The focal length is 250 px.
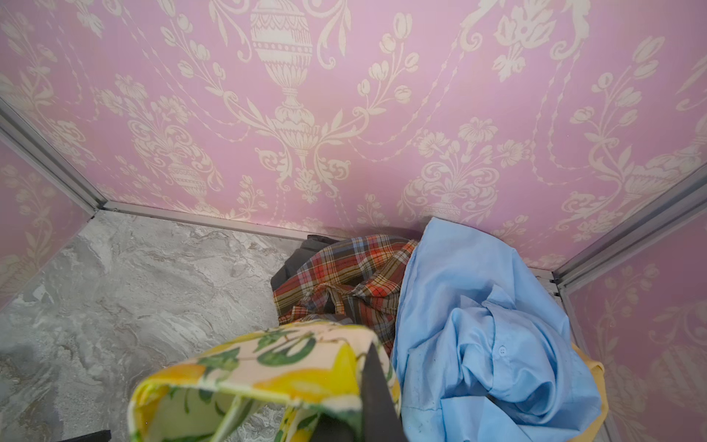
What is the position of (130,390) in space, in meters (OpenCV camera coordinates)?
(-0.378, 0.275, 0.416)

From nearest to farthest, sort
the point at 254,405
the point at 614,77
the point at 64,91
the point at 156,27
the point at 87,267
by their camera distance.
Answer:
1. the point at 254,405
2. the point at 614,77
3. the point at 156,27
4. the point at 64,91
5. the point at 87,267

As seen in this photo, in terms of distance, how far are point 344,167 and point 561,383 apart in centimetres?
43.7

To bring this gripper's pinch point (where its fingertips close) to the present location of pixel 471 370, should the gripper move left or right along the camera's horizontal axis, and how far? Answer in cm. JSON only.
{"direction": "right", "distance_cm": 15.8}

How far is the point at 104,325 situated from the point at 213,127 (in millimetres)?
414

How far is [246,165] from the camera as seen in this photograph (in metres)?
0.494

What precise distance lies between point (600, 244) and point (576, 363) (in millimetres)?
238

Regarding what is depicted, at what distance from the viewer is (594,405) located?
1.108 feet

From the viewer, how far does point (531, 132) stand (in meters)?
0.352

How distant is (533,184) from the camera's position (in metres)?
0.416

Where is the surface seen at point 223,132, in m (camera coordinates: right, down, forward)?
(-0.236, -0.139, 0.444)

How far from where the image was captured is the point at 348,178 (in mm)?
474

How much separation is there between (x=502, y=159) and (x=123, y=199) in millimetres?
895

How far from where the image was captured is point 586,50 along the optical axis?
27.5 cm

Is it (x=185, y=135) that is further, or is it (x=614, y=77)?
(x=185, y=135)

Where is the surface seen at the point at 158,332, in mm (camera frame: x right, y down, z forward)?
(-373, 208, 469)

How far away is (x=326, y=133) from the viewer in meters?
0.409

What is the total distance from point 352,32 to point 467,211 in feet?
1.162

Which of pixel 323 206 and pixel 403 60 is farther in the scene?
pixel 323 206

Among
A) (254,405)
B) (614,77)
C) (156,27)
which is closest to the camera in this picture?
(254,405)

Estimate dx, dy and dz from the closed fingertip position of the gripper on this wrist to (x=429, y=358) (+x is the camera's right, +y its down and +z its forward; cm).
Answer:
(10.3, 13.5, 24.7)

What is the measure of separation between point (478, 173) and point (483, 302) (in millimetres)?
199

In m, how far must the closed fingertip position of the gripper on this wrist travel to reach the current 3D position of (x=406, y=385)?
0.295

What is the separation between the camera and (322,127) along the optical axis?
0.403m

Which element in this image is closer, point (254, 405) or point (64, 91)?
point (254, 405)

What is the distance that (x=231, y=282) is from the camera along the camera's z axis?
53.3 cm

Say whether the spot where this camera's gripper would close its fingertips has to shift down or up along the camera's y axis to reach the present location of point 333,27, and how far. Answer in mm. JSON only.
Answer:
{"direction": "up", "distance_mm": 262}
